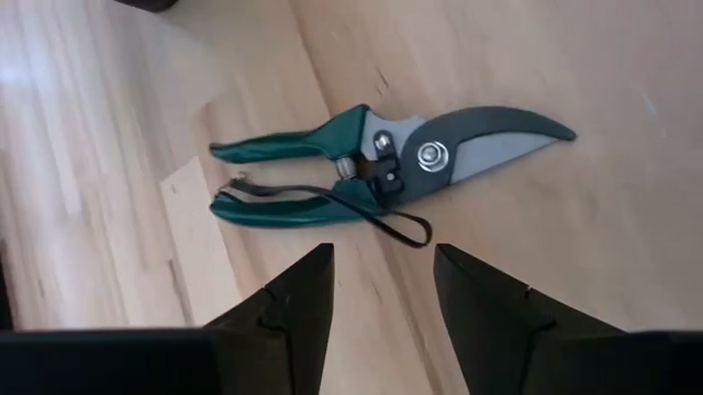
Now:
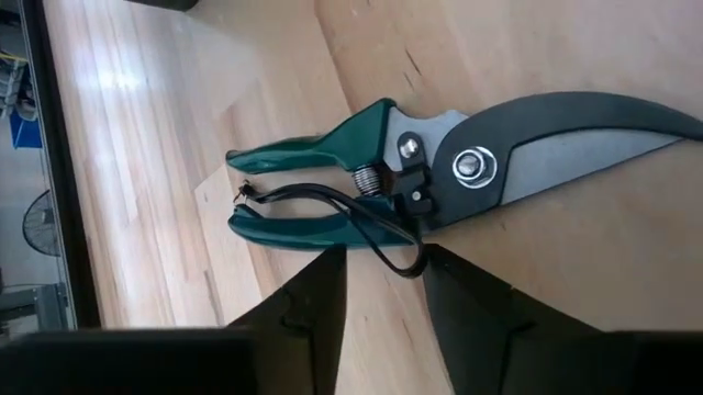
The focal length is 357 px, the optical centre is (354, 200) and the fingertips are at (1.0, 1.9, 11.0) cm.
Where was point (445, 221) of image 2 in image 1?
[409, 196]
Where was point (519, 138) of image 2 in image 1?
[462, 137]
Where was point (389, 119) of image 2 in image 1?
[365, 120]
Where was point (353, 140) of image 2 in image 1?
[336, 136]
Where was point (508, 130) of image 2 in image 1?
[454, 130]
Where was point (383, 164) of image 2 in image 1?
[360, 154]
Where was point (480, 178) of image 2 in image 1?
[437, 163]
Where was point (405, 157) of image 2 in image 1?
[380, 149]
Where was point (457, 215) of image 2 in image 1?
[419, 192]
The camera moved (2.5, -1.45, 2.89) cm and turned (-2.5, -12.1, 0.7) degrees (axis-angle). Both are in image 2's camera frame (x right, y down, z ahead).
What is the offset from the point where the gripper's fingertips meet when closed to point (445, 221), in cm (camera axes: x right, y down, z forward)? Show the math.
Same point in image 1: (409, 196)
Lens distortion: small
Corrected for the turn = (409, 196) rotated by (2.5, 12.1, -0.7) degrees = (490, 178)
Shift in x = 490 - 445 = 45 px
Pixels from centre = 490 - 354 = 136 px
Depth = (focal length · move right - pixels from centre · move ahead) / shift = (357 · 2.5 - 136 · 2.89) / 45 = (892.5 - 393.04) / 45 = 499.46 / 45 = 11.1 cm
Right of the camera = (x - centre x) · depth / focal length = (445 - 354) · 11.1 / 357 = 2.8 cm
Down from the camera = (y - centre y) · depth / focal length = (221 - 200) · 11.1 / 357 = 0.7 cm
From the fingertips = (right, down, depth) - fingertips = (2.8, 0.7, 11.1) - (1.0, 1.9, 11.0) = (1.8, -1.2, 0.1) cm
Between the fingers? maybe
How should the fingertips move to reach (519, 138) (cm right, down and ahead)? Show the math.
Same point in image 1: (462, 137)
Lens distortion: small
Corrected for the turn = (462, 137) rotated by (2.5, 12.1, -0.7) degrees = (552, 112)
Shift in x = 552 - 519 = 33 px
Pixels from centre = 552 - 354 = 198 px
Depth = (focal length · move right - pixels from centre · move ahead) / shift = (357 · 2.5 - 198 · 2.89) / 33 = (892.5 - 572.22) / 33 = 320.28 / 33 = 9.7 cm
Right of the camera = (x - centre x) · depth / focal length = (519 - 354) · 9.7 / 357 = 4.5 cm
Down from the camera = (y - centre y) · depth / focal length = (138 - 200) · 9.7 / 357 = -1.7 cm
From the fingertips = (right, down, depth) - fingertips = (4.5, -1.7, 9.7) - (1.0, 1.9, 11.0) = (3.5, -3.6, -1.3) cm
Between the fingers? no
